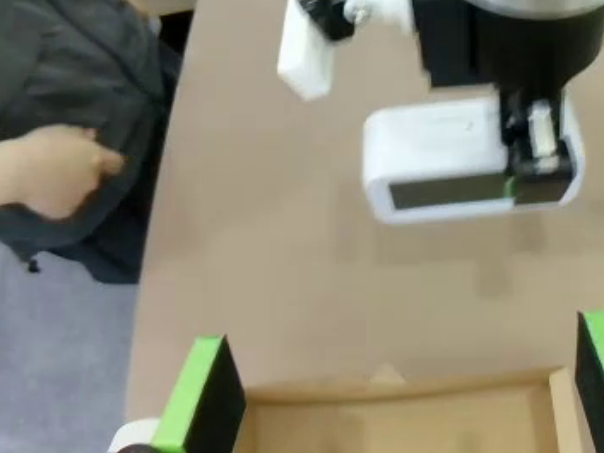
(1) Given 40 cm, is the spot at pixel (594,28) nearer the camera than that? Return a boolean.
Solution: True
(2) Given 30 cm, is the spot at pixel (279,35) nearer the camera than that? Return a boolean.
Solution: False
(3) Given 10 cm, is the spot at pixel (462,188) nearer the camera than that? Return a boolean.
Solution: False
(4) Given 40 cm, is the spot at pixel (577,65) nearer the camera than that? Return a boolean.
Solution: True
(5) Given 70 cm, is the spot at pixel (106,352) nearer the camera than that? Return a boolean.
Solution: False
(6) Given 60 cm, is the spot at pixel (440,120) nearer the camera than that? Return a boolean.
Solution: True
